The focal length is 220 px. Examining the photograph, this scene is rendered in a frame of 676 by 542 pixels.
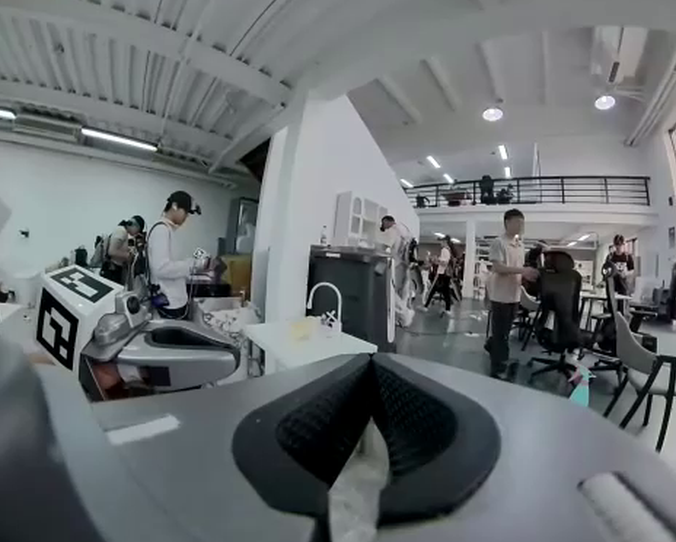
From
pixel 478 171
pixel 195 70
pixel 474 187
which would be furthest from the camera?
pixel 478 171

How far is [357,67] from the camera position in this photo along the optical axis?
122.2 centimetres

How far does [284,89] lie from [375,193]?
2.380 m

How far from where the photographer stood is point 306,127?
5.150 ft

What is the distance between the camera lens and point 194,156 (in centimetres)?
356.7

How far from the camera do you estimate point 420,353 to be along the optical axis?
2.337 meters

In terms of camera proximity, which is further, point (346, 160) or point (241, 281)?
point (346, 160)

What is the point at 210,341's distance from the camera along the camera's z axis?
0.198 metres

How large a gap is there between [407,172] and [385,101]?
10.678ft

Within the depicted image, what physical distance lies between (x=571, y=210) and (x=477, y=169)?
4548 mm

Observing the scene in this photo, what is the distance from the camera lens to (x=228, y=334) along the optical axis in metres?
1.698

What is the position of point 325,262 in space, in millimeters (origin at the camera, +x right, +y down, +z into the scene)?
(-100, -62, 1772)

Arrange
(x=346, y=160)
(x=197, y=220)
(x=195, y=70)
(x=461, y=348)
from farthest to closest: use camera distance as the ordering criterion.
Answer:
1. (x=197, y=220)
2. (x=346, y=160)
3. (x=461, y=348)
4. (x=195, y=70)

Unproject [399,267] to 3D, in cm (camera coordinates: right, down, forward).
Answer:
(91.3, -4.3, 318.1)

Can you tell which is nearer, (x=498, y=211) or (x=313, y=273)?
(x=313, y=273)

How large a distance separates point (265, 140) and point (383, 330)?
2.756 m

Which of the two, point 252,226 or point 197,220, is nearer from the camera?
point 252,226

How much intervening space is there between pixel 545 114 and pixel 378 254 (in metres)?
7.422

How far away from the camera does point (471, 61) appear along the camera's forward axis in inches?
137.47

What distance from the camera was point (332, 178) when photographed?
9.899 ft

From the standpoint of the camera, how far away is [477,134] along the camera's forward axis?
17.777 feet

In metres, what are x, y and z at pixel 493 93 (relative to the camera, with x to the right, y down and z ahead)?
(4.413, -5.162, 4.234)

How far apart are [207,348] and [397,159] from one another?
8.305 m
